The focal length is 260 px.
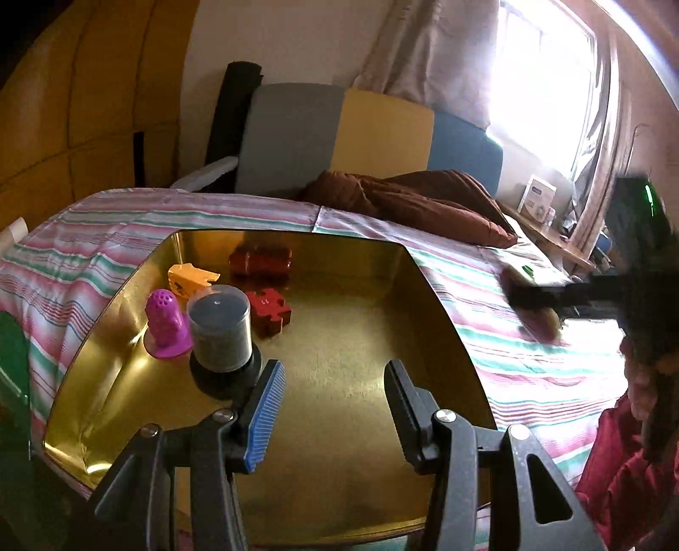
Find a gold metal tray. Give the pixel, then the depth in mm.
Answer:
(374, 339), 243 mm

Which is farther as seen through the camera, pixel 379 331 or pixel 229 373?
pixel 379 331

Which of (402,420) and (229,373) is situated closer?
(402,420)

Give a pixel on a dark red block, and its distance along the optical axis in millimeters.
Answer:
(261,263), 279 millimeters

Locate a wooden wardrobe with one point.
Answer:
(85, 106)

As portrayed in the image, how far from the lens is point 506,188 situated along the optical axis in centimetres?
117.6

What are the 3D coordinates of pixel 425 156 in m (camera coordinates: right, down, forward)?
(0.364, -0.558, 0.889)

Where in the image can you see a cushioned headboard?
[340, 140]

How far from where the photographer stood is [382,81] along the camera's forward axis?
850 millimetres

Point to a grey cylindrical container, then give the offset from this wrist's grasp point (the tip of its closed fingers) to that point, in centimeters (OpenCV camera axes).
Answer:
(220, 335), offset (-6.8, -1.1, 1.5)

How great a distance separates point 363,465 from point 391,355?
0.105m

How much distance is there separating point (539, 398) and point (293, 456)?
0.263 meters

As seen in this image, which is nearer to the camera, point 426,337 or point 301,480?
point 301,480

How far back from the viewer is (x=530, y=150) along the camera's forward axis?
40.75 inches

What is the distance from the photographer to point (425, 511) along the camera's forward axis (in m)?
0.123

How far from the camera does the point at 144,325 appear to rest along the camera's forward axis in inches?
8.01

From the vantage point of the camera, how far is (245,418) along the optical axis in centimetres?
7.6

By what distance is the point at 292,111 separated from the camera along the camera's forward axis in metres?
0.825

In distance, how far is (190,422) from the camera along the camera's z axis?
0.489ft

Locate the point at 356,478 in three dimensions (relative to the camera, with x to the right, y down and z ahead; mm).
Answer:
(15, 120, 142)

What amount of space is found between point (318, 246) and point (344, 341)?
0.387ft

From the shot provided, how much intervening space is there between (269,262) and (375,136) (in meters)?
0.852

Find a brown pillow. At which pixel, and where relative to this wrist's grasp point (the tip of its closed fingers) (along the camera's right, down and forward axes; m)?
[416, 199], offset (0.175, -0.240, 0.378)
